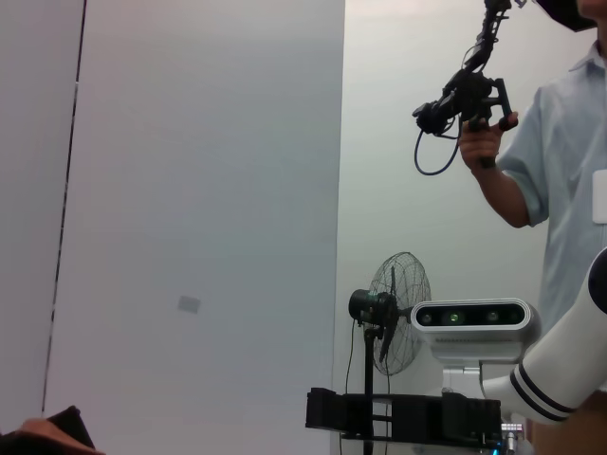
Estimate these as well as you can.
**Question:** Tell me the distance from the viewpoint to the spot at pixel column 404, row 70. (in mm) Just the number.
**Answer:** 2689

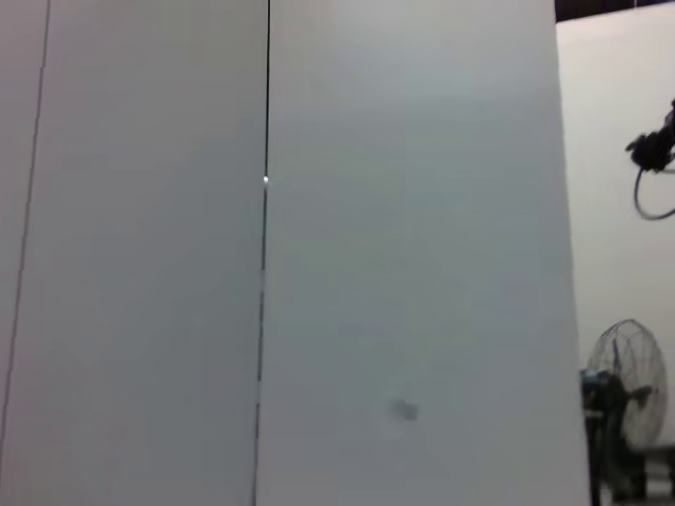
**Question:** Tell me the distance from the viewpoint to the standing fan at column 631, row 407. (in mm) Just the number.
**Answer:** 2333

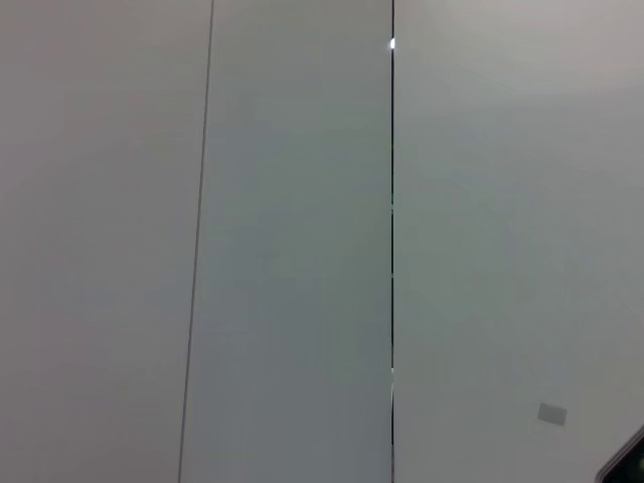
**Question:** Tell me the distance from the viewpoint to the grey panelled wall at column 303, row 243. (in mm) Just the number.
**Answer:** 663

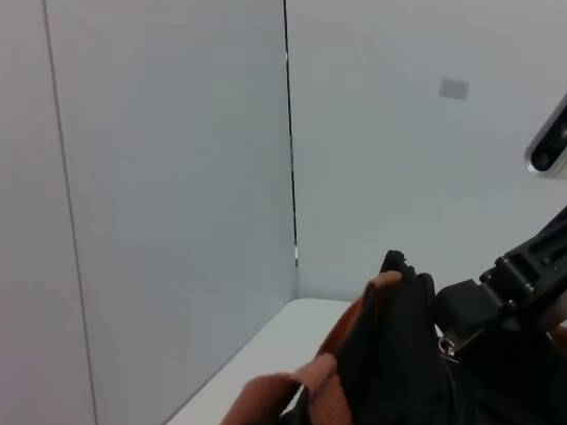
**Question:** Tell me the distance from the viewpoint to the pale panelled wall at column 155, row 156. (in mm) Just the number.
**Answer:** 538

